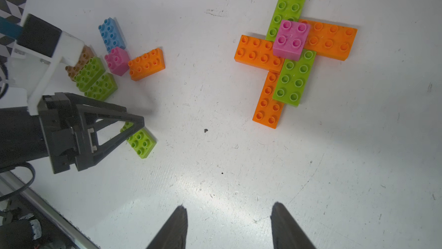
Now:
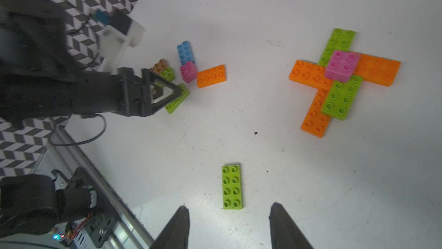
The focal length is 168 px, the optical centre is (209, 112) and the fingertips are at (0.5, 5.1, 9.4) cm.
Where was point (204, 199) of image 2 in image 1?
[160, 212]
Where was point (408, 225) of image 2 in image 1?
[362, 212]
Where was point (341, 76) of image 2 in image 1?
[291, 55]
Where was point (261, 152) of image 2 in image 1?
[213, 152]
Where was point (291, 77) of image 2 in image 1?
[236, 59]
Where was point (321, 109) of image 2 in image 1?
[272, 96]
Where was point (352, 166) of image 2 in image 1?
[308, 157]
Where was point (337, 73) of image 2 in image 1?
[286, 51]
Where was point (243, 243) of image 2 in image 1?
out of view
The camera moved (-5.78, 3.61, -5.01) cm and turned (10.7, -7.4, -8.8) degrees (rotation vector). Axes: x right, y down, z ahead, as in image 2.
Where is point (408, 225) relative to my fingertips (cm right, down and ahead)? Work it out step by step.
In image 1: (362, 212)
Lens distortion: small
Without the rotation = (362, 212) rotated by (-10.7, 7.4, 8.8) degrees = (415, 316)
Disparity in y = 316 - 225 = 91 px
Pixels from centre = 316 - 112 = 204 px
Depth = (focal length * move down - pixels from centre * move ahead) / disparity = (168 * 3.61 - 204 * (-5.01)) / 91 = (606.48 - (-1022.04)) / 91 = 1628.52 / 91 = 17.9 cm
Right of the camera: about 21.3 cm
Down from the camera: about 11.3 cm
From the fingertips = (right, down, depth) - fingertips = (21.3, 11.3, 17.9) - (0.5, 5.1, 9.4) = (20.8, 6.2, 8.5) cm
Between the fingers? no
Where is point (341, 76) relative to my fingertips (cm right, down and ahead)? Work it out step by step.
In image 1: (291, 55)
Lens distortion: small
Without the rotation = (291, 55) rotated by (-10.7, 7.4, 8.8) degrees = (322, 100)
Disparity in y = 100 - 76 = 24 px
Pixels from centre = 100 - 112 = -12 px
Depth = (focal length * move down - pixels from centre * move ahead) / disparity = (168 * 3.61 - (-12) * (-5.01)) / 24 = (606.48 - 60.12) / 24 = 546.36 / 24 = 22.8 cm
Right of the camera: about 17.9 cm
Down from the camera: about -4.6 cm
From the fingertips = (right, down, depth) - fingertips = (17.9, -4.6, 22.8) - (0.5, 5.1, 9.4) = (17.4, -9.7, 13.4) cm
Between the fingers? no
